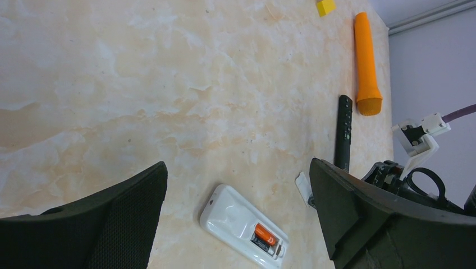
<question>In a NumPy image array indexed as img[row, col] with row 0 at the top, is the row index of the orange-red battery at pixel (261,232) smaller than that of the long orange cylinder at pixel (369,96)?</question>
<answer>no</answer>
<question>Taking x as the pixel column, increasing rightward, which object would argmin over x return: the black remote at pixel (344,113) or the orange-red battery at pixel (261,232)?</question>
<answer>the orange-red battery</answer>
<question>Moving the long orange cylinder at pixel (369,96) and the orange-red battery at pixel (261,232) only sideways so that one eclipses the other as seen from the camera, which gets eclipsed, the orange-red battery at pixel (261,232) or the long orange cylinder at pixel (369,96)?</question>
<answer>the long orange cylinder</answer>
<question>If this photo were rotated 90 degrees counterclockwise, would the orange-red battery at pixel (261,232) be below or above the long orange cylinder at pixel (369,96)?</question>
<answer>below</answer>
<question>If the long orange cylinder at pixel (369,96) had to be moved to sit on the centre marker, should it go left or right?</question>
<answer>left</answer>
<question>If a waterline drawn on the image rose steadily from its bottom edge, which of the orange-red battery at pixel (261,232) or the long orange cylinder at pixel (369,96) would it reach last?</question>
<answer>the long orange cylinder</answer>
